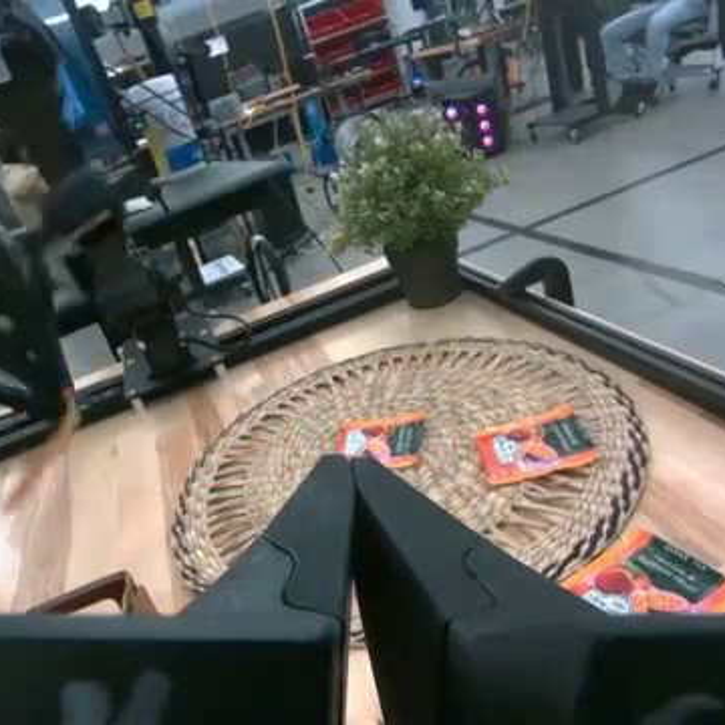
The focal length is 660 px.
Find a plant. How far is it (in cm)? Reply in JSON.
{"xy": [415, 180], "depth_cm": 67.2}
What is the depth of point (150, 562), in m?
0.518
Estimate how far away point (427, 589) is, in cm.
6.5
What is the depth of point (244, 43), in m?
4.298
